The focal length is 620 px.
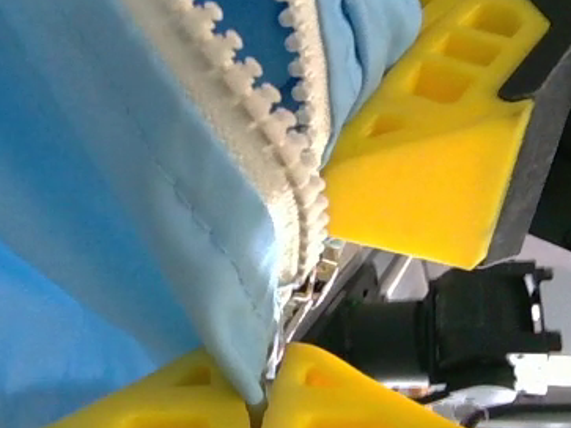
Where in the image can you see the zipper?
[208, 35]

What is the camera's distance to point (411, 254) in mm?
115

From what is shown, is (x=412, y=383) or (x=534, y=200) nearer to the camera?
(x=534, y=200)

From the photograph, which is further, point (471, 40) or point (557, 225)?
point (557, 225)

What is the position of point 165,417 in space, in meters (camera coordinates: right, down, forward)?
(-0.014, 0.024, 0.074)

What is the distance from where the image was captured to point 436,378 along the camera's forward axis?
430mm

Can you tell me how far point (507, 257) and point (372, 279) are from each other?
17.31 inches

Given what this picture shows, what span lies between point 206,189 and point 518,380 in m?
0.385

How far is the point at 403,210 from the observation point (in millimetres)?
108

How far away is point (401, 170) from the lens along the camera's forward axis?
10.4 cm

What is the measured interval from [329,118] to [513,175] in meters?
0.037

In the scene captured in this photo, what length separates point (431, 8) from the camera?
12.4cm

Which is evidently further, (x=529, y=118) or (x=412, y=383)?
(x=412, y=383)

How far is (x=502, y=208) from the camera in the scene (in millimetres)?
114

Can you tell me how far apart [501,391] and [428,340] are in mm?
57

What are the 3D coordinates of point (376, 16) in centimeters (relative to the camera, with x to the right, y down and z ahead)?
(1.5, -3.3, 10.1)

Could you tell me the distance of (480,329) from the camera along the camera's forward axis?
0.413 m

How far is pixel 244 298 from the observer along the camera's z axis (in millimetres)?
81
